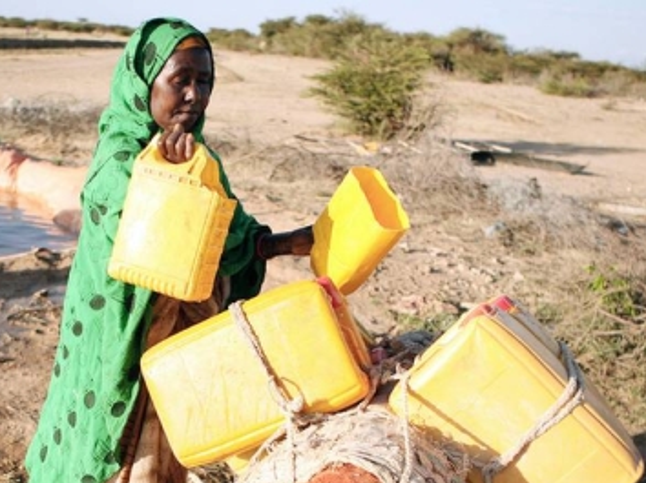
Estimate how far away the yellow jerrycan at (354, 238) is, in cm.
177.7
